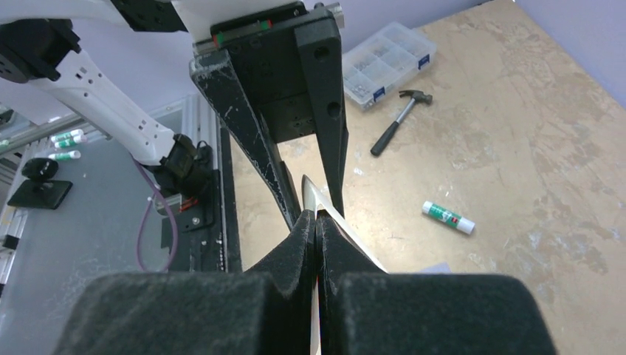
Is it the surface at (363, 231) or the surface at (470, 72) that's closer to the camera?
surface at (363, 231)
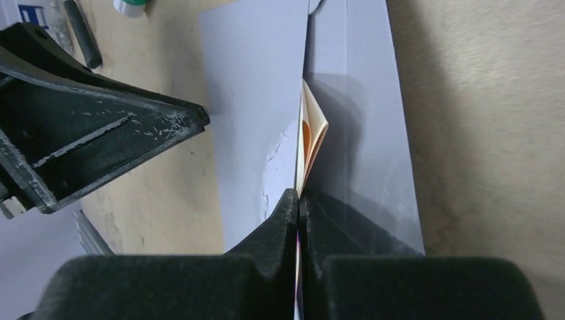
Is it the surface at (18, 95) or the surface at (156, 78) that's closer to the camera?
surface at (18, 95)
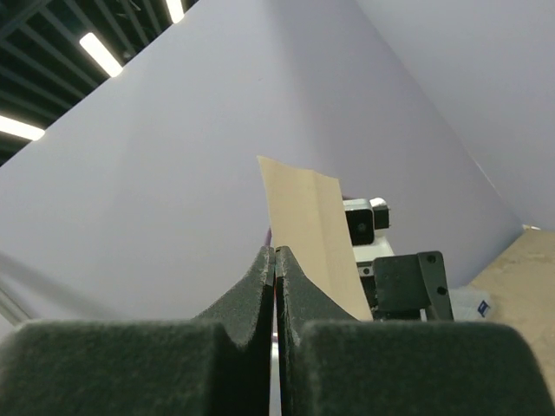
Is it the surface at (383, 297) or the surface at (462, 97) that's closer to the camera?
surface at (383, 297)
